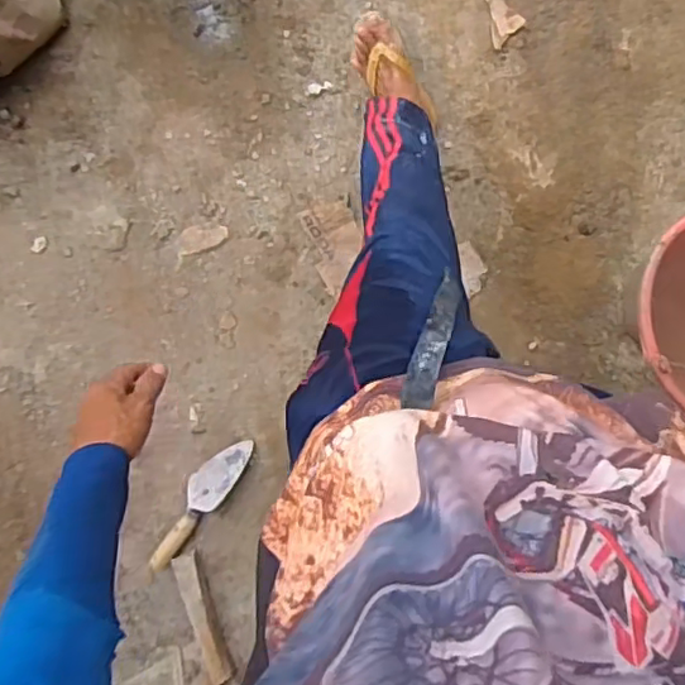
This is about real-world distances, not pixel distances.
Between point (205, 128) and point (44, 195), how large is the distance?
33.6 cm

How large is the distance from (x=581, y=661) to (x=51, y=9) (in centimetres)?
133.3

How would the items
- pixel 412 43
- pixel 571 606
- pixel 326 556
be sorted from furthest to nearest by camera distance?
pixel 412 43 > pixel 326 556 > pixel 571 606

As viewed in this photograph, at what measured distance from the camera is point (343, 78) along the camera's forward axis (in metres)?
1.273

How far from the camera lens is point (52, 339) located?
56.41 inches

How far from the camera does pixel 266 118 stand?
51.48 inches

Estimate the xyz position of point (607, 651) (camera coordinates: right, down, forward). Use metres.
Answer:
(0.110, 0.123, 0.309)

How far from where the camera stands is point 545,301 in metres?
1.347

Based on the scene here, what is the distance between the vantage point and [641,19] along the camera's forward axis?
1.190 metres

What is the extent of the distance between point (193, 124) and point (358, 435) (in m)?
0.988

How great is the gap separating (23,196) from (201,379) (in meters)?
0.487

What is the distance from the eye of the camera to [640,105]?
1.227 meters

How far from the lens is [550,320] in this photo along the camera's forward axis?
135.0 cm

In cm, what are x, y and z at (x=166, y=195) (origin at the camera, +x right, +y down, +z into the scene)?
(-33.2, -29.1, 135.6)

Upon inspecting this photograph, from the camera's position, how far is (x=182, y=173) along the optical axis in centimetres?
133.4

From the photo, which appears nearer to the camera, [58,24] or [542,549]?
[542,549]

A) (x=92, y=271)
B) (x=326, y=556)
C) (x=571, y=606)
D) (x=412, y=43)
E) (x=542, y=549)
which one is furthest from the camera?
(x=92, y=271)

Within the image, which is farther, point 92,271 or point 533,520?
point 92,271

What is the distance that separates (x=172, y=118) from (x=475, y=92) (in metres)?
0.569

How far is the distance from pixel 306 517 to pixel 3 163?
1.158m

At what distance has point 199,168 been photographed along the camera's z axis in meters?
1.329

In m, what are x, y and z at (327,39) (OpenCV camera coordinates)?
(-0.027, -0.570, 1.255)

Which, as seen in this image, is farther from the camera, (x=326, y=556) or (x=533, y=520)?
(x=326, y=556)
